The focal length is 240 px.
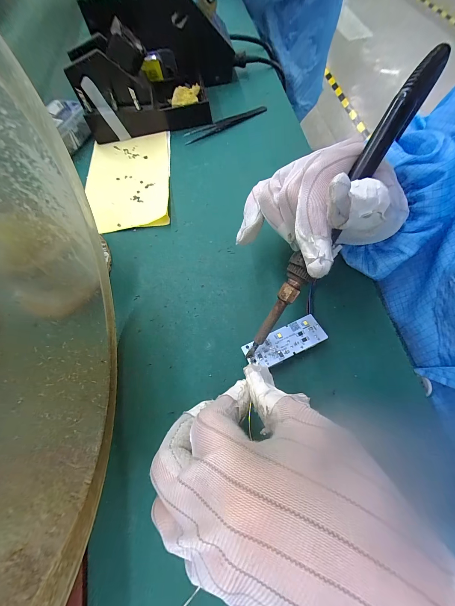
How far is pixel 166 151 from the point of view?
1.032 ft

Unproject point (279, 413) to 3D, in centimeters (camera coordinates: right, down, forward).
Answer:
(2.6, 5.5, 11.9)

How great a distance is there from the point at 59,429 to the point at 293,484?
5.45 inches

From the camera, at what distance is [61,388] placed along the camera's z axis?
0.159 meters

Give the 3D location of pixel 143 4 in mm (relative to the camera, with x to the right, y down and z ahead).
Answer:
(-109, -387, 312)

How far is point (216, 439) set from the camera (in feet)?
0.339

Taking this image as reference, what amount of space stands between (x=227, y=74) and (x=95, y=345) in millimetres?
459

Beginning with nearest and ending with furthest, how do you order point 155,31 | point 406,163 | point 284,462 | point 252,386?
point 284,462
point 252,386
point 406,163
point 155,31

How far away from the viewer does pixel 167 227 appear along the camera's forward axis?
26.3 centimetres

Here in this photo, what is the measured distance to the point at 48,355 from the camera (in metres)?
0.164

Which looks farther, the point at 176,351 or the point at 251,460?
the point at 176,351

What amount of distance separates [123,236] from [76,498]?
0.224 meters

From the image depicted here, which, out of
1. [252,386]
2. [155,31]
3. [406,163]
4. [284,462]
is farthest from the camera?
[155,31]

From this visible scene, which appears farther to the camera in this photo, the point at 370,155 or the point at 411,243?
the point at 411,243

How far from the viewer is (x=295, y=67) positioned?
785mm

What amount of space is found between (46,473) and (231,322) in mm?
148

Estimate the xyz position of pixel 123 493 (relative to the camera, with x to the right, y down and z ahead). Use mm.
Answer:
(-70, 128, 161)

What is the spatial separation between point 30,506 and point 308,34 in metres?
1.138

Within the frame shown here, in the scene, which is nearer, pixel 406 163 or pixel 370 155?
pixel 370 155

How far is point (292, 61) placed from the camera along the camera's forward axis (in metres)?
0.777

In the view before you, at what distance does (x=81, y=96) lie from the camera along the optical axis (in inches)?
11.65

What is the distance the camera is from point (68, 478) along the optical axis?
12.7 cm

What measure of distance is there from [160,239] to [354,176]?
0.185 metres
